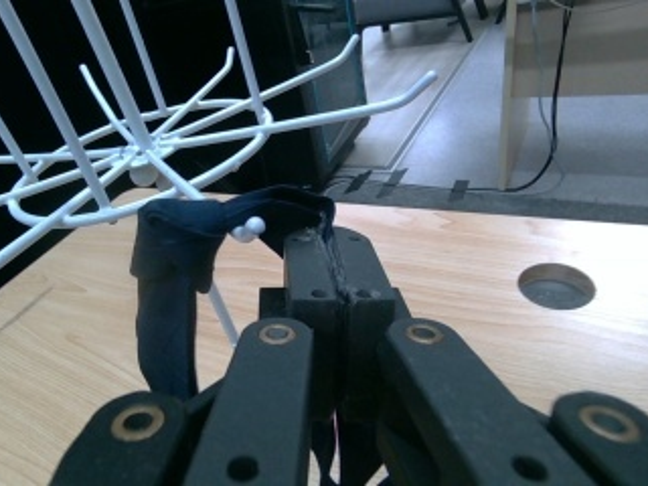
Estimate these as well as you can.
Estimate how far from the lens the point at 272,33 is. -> 1289 mm.
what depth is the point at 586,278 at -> 339 mm.
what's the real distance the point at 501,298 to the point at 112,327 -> 331 mm.
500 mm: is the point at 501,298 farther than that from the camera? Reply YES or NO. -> NO.
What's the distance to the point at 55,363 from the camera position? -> 366 mm.
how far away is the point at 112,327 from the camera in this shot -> 389 mm.
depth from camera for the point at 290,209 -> 110 mm.
